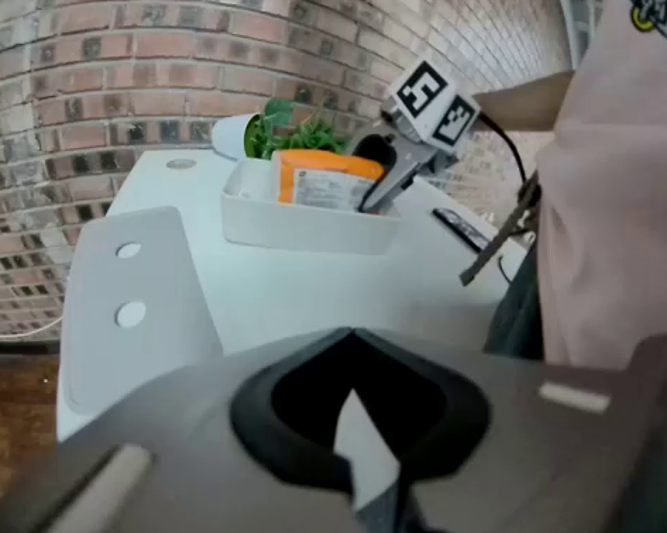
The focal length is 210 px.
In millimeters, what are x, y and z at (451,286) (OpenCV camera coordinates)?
(158, 31, 268)

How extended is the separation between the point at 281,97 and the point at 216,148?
0.193 meters

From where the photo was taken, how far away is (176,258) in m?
0.185

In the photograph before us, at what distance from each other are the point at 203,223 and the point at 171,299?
11.3 cm

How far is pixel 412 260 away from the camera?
0.950 ft

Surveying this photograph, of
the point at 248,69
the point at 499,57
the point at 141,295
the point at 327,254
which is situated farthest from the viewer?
the point at 499,57

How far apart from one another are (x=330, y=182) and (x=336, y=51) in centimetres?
42.9

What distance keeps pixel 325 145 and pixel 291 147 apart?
0.229 ft

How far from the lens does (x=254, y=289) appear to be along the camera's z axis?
19.2 cm

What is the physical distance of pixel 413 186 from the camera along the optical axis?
54.9 centimetres

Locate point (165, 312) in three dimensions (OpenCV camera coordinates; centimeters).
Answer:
(-13.4, 4.1, 14.7)

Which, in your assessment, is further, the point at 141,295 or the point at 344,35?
the point at 344,35

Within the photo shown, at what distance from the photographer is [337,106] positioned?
18.08 inches

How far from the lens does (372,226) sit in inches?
9.53

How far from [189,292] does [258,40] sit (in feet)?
1.621

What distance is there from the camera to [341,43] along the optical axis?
1.106 feet

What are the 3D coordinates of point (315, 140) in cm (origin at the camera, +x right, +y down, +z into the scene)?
(-3.4, -22.6, 33.9)

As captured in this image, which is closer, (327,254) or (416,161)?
(416,161)

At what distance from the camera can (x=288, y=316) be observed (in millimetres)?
182

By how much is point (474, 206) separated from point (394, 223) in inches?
53.20

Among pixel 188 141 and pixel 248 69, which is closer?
pixel 248 69

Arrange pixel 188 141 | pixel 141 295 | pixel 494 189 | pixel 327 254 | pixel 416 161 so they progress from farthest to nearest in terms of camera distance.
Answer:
pixel 494 189, pixel 188 141, pixel 327 254, pixel 416 161, pixel 141 295

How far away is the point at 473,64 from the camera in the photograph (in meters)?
0.488
